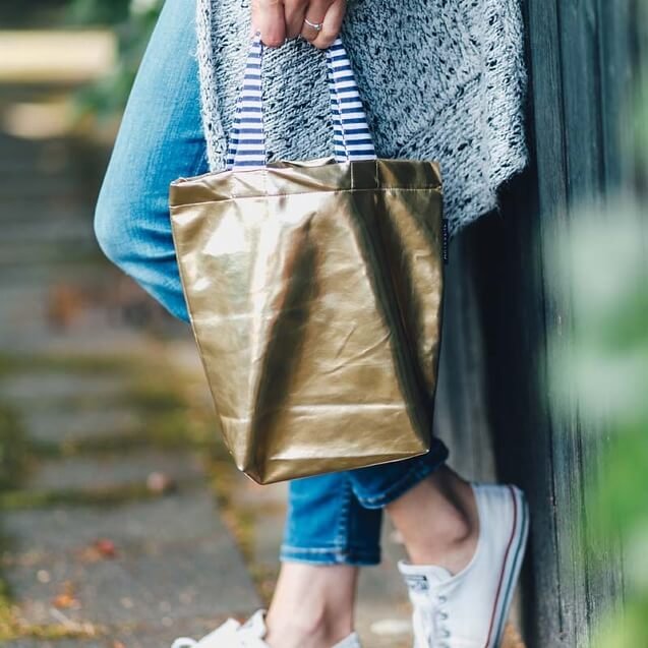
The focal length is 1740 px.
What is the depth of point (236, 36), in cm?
156.6
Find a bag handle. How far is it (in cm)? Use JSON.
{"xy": [340, 113], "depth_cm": 155.8}
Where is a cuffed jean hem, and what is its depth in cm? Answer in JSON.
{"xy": [330, 555], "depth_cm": 181.0}
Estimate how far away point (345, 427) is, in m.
1.54
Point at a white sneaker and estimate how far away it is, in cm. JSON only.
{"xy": [245, 636], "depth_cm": 181.9}
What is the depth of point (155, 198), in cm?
168.6
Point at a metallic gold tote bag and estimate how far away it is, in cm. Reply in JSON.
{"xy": [313, 294], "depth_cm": 152.4}
